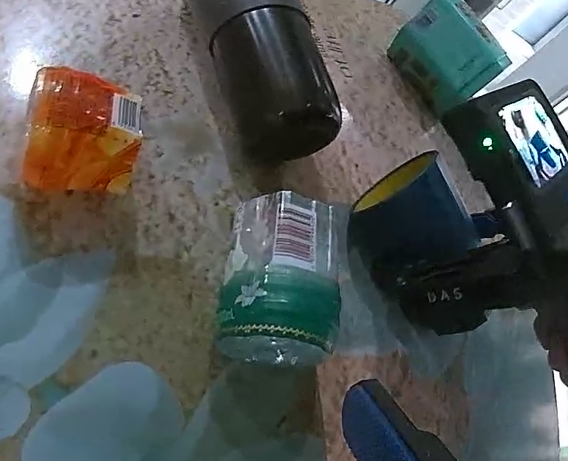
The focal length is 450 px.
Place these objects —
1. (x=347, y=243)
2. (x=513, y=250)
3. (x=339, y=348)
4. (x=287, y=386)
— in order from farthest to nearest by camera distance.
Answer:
(x=347, y=243), (x=339, y=348), (x=287, y=386), (x=513, y=250)

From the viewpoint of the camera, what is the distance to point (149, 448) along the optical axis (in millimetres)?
204

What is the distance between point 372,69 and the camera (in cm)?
42.4

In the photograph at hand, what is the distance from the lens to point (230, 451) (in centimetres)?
22.5

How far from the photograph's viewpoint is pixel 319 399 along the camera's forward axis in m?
0.264

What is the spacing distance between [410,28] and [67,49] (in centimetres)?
30.6

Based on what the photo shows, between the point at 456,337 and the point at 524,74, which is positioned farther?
the point at 524,74

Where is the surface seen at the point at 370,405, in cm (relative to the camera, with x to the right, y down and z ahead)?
(2.3, 4.1, 10.3)

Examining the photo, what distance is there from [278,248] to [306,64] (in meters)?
0.126

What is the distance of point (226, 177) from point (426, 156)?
142 millimetres

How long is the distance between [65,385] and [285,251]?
5.04 inches

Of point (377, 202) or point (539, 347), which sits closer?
point (377, 202)

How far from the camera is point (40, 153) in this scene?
18.1cm

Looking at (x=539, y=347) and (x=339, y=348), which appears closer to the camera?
(x=339, y=348)

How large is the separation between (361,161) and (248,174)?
10.9 cm

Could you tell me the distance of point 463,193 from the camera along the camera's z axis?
1.389ft

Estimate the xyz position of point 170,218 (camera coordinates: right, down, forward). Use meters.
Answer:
(-0.066, -0.008, 0.258)

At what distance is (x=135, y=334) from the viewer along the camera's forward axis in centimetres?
22.3

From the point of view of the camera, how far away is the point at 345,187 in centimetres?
33.9

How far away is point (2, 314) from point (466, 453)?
0.349 meters

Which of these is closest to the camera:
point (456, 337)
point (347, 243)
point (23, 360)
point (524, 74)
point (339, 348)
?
point (23, 360)

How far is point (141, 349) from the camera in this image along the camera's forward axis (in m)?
0.222

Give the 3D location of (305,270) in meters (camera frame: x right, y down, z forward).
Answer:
(0.011, 0.019, 0.214)
